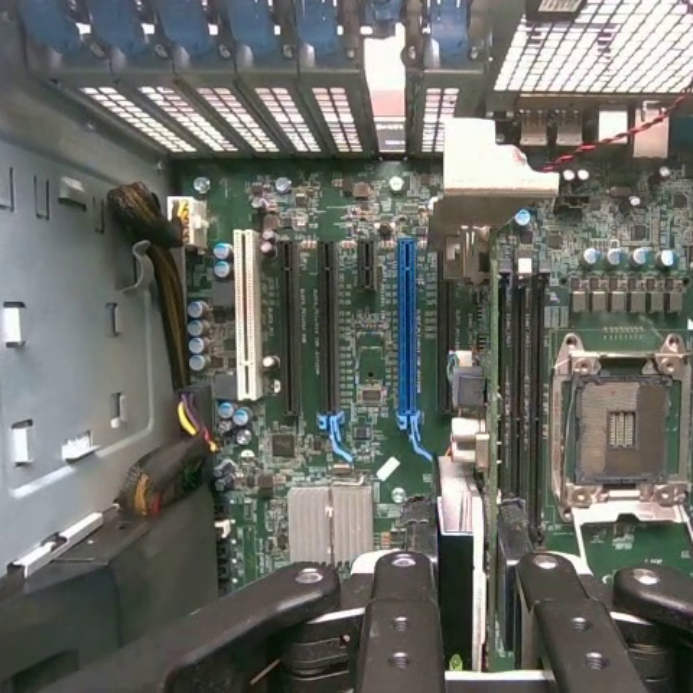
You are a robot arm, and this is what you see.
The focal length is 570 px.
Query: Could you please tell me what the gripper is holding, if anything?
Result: A circuit card with a metal bracket
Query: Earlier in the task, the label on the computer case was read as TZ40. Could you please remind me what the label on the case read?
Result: TZ40
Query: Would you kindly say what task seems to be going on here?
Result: Installing or removing an expansion card
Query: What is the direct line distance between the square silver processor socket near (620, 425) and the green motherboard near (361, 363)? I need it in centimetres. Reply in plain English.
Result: approx 14.3 cm
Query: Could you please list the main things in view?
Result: Motherboard, expansion slots, processor socket, heatsink, cables, computer case, circuit card, gripper fingers
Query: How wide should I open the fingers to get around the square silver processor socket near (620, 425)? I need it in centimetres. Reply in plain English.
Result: Looks like 7.8 cm.
